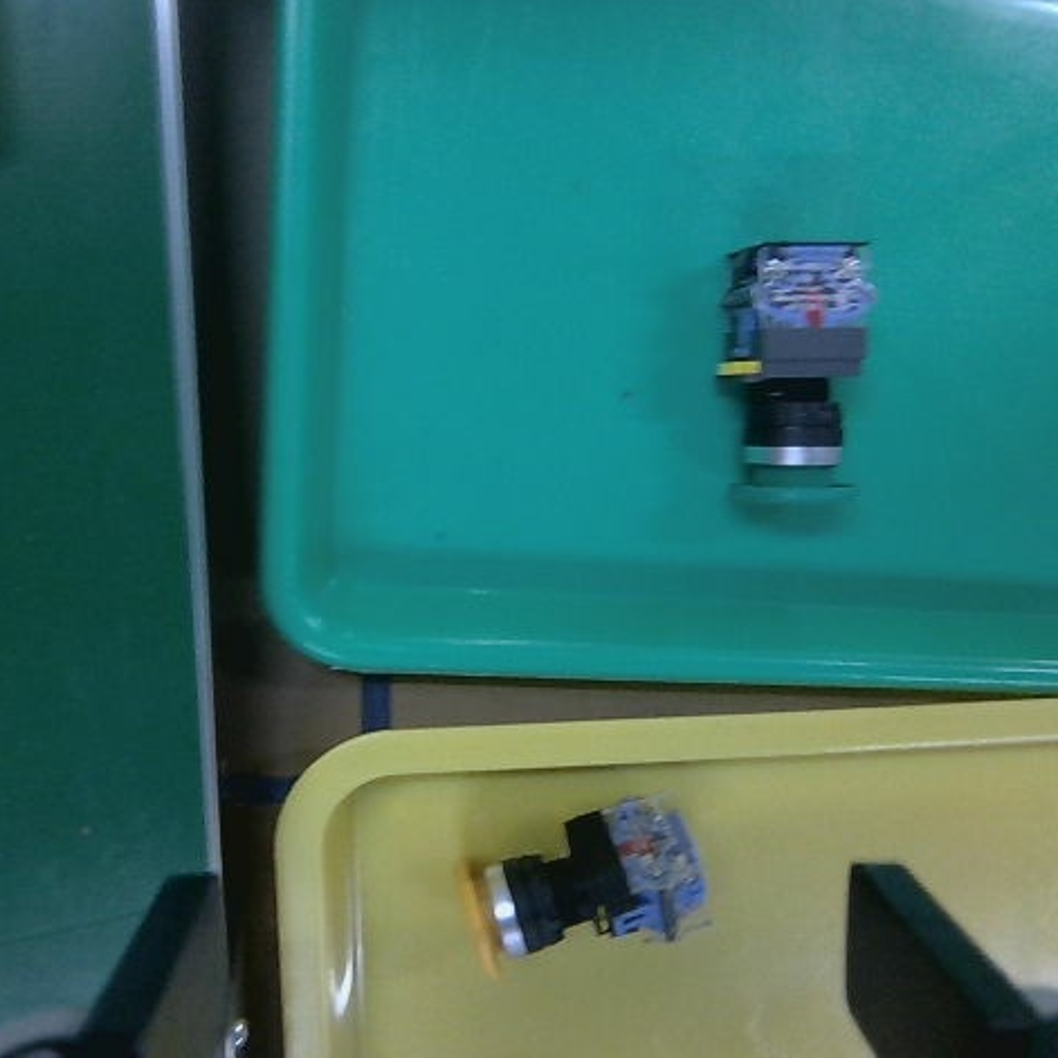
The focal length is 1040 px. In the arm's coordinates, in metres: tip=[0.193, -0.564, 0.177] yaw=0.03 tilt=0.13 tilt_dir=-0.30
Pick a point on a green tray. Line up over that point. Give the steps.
Green tray: pixel (524, 171)
Spot straight below the gripper: (430, 645)
Offset right in the image ≈ 0.032 m
Offset up in the image ≈ 0.141 m
Image right, in the arm's axes = (cos(yaw), sin(yaw)) = (cos(0.03), sin(0.03)) = (1.000, 0.030)
Image up, in the arm's axes = (-sin(yaw), cos(yaw)) = (-0.030, 1.000)
Move = offset right × image right + offset up × image up = 0.032 × (1.000, 0.030) + 0.141 × (-0.030, 1.000) = (0.028, 0.142) m
New position = tip + move = (0.193, -0.564) + (0.028, 0.142) = (0.221, -0.422) m
Distance to move = √(0.028² + 0.142²) = 0.145 m
Lined up to begin with (within 0.02 m)? 0.145 ≥ 0.02, so no
